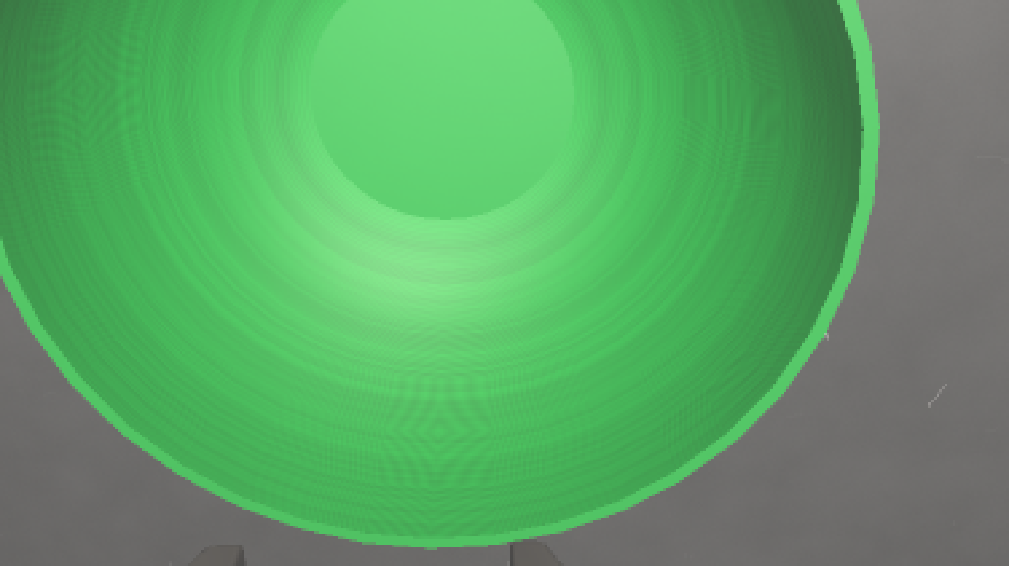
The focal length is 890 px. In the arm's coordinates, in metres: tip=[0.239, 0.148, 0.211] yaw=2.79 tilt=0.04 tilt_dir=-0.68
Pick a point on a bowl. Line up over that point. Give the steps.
Bowl: at (419, 122)
Where the gripper would land: (457, 103)
Gap right in the image: about -0.011 m
Gap up in the image: about -0.005 m
Image right, in the arm's axes = (cos(yaw), sin(yaw)) = (cos(2.79), sin(2.79)) = (-0.939, 0.344)
Image up, in the arm's axes = (-sin(yaw), cos(yaw)) = (-0.344, -0.939)
Move = gap right * image right + gap up * image up = -0.011 * (-0.939, 0.344) + (-0.005) * (-0.344, -0.939) = (0.012, 0.001) m
New position = tip + move = (0.239, 0.148) + (0.012, 0.001) = (0.251, 0.149) m
Length of the move = sqrt(0.012^2 + 0.001^2) = 0.012 m
Lined up before moving (within 0.02 m)? 0.012 < 0.02, so yes
